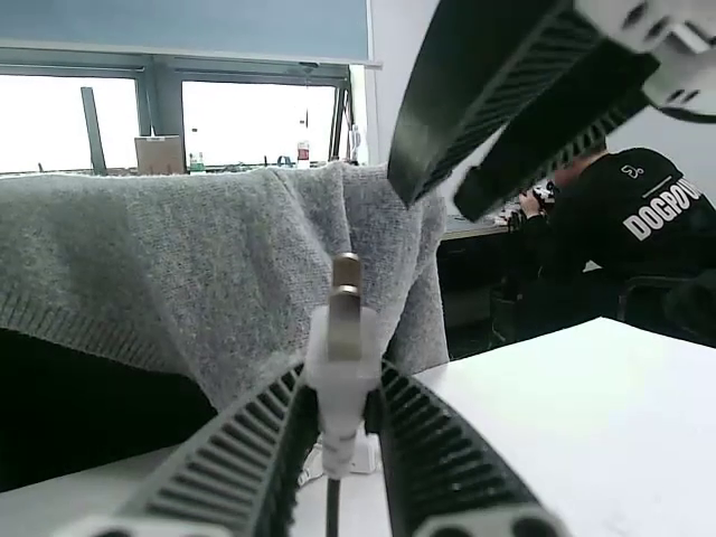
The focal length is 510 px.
(1) Between the spot at [28, 29] and the white two-prong plug @ [336, 347], what's closest to the camera?
Solution: The white two-prong plug @ [336, 347]
(2) Depth of the grey knitted cloth @ [201, 257] from the viewer?
Solution: Approximately 36.0 centimeters
(3) Could you estimate how far the spot at [187, 473] is from the camera?
Solution: Approximately 8.6 centimeters
(4) Taking depth into account, what's the distance between the white two-prong plug @ [336, 347] and the spot at [28, 29]?
Solution: Approximately 266.7 centimeters
